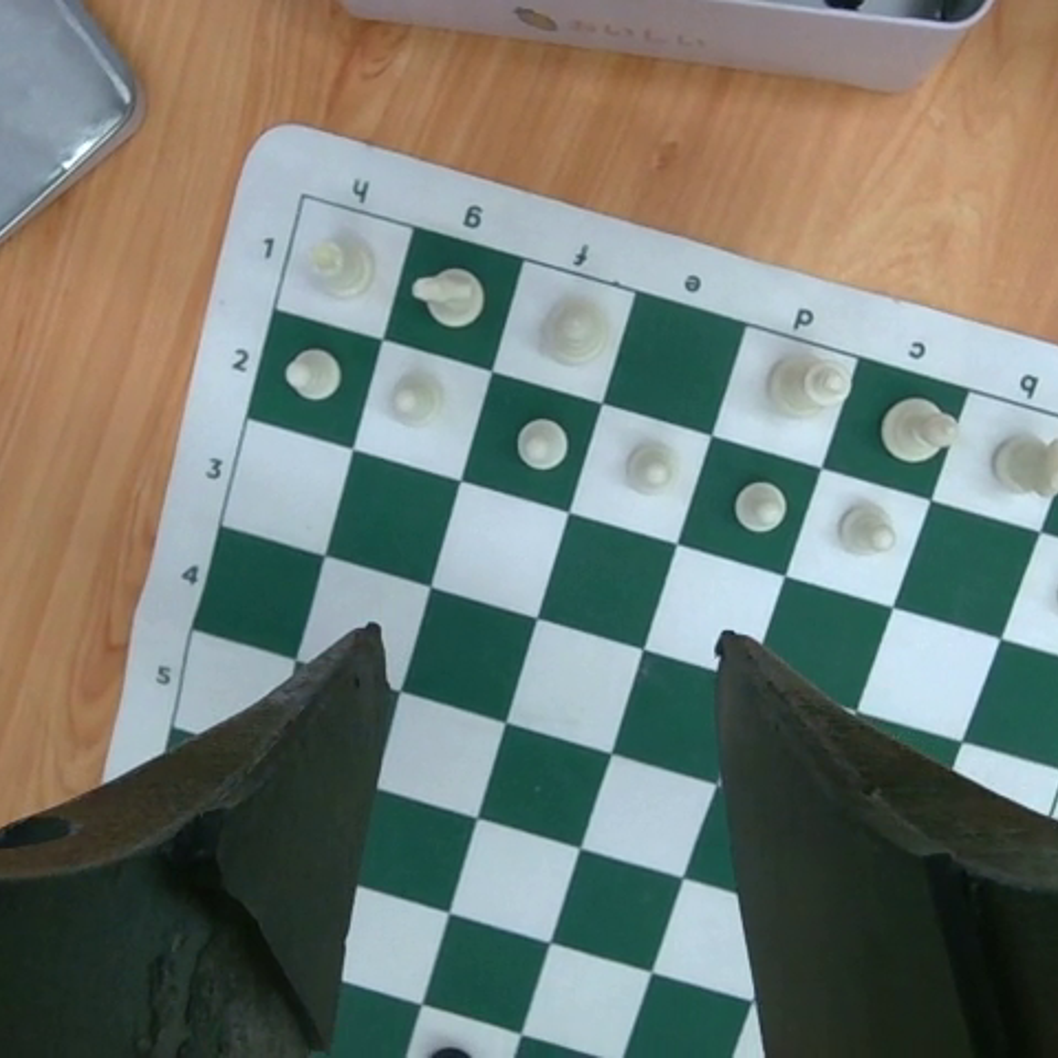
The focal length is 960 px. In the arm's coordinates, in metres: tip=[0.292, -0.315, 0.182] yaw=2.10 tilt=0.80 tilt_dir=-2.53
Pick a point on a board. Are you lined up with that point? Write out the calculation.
Board: pixel (609, 583)
Going straight down, the gripper lands at: (595, 546)
Error right in the image ≈ 0.005 m
Error up in the image ≈ -0.012 m
Image right, in the arm's axes = (cos(yaw), sin(yaw)) = (cos(2.10), sin(2.10)) = (-0.505, 0.863)
Image up, in the arm's axes = (-sin(yaw), cos(yaw)) = (-0.863, -0.505)
Move = error right × image right + error up × image up = 0.005 × (-0.505, 0.863) + (-0.012) × (-0.863, -0.505) = (0.008, 0.010) m
Target = tip + move = (0.292, -0.315) + (0.008, 0.010) = (0.300, -0.305) m
Distance to move = √(0.008² + 0.010²) = 0.013 m
Lined up (within 0.02 m)? 0.013 < 0.02, so yes
